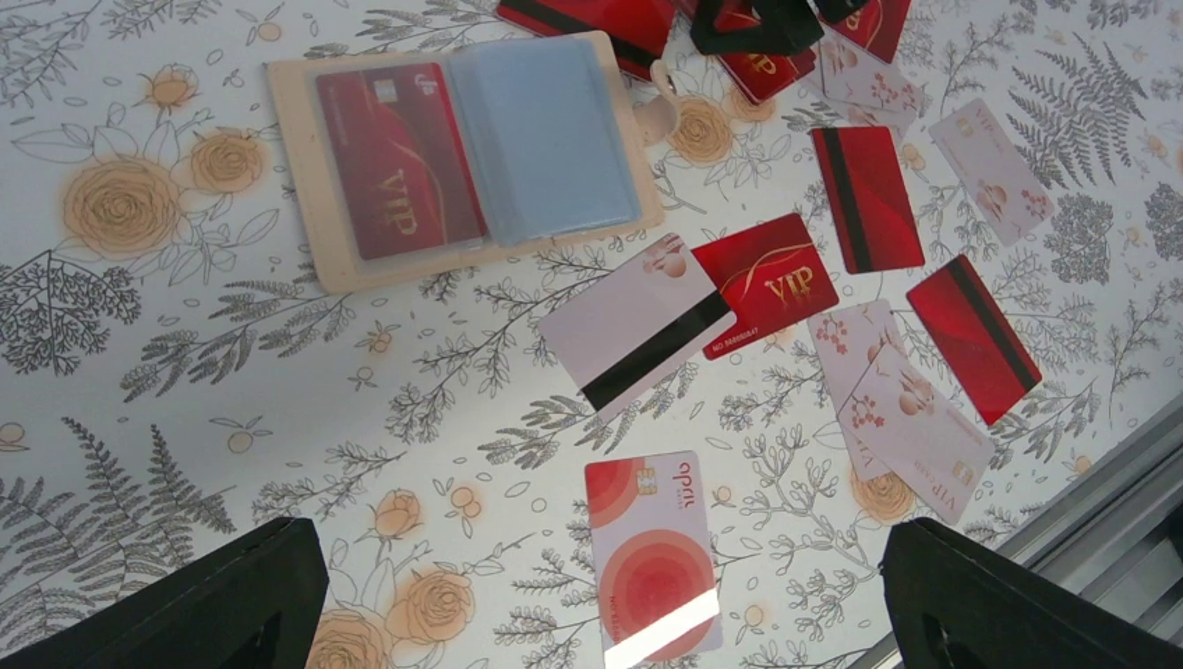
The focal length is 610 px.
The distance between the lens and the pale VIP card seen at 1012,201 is 14.4 inches.
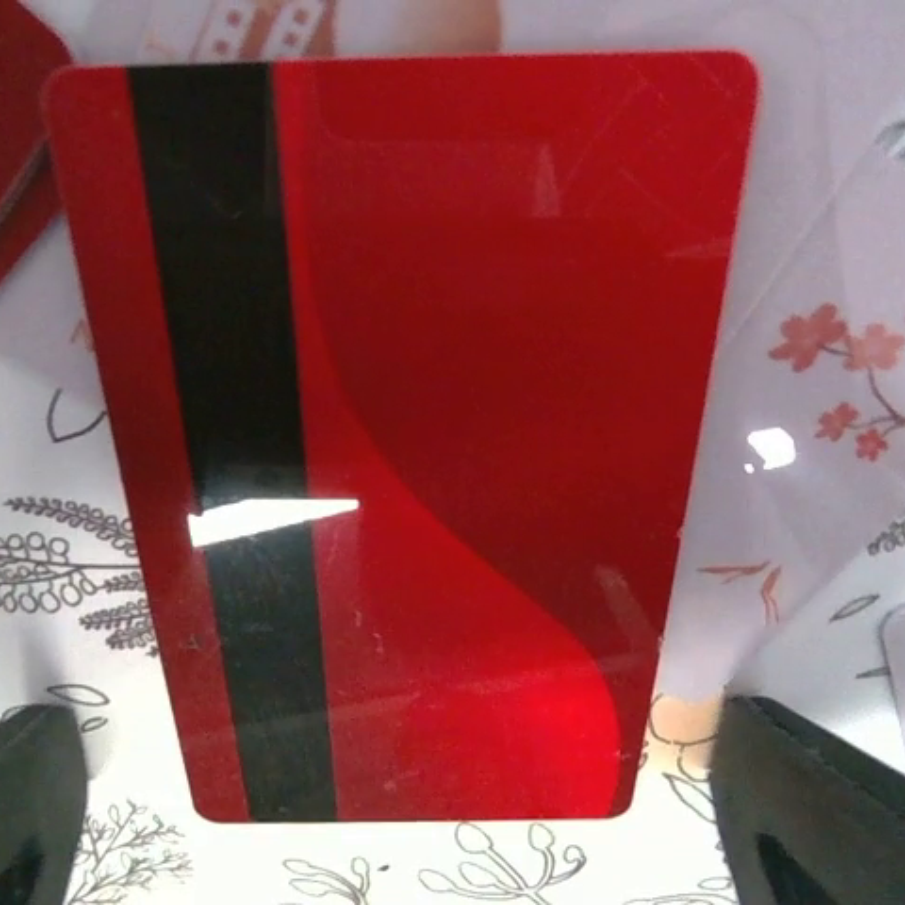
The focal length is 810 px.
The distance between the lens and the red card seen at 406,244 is 2.6 inches.
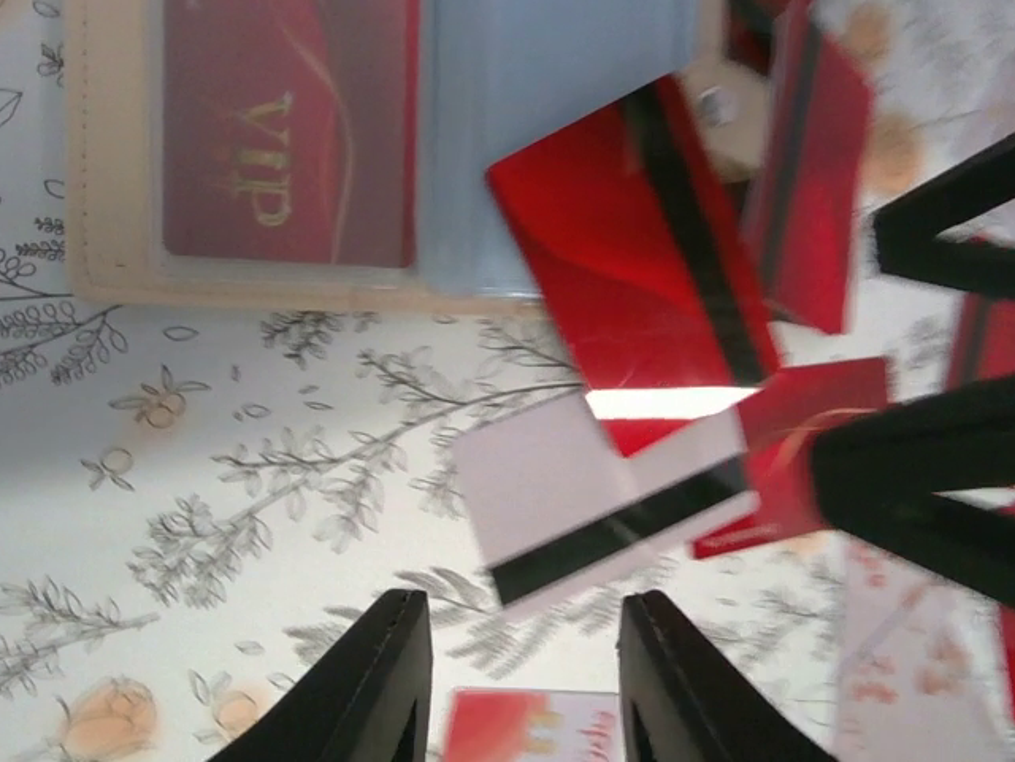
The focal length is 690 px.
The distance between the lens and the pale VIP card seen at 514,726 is 7.3 inches.
